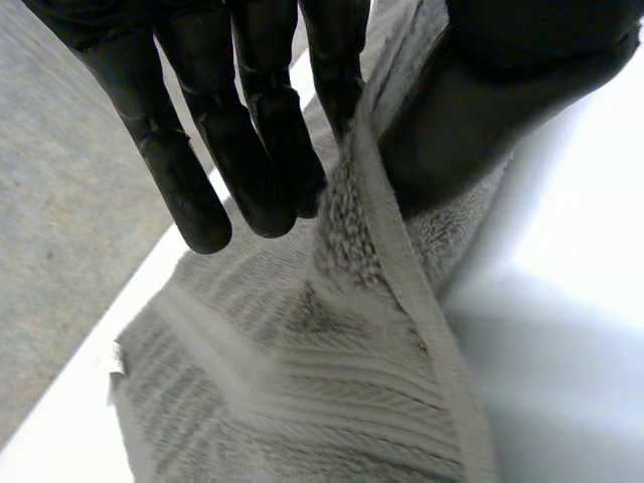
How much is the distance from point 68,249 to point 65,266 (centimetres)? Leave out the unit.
2.3
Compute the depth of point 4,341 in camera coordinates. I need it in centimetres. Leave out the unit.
47.8
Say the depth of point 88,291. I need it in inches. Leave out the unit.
21.1
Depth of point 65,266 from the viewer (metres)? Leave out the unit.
0.520
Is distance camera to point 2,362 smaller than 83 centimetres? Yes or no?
yes
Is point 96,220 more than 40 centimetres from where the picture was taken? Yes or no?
yes
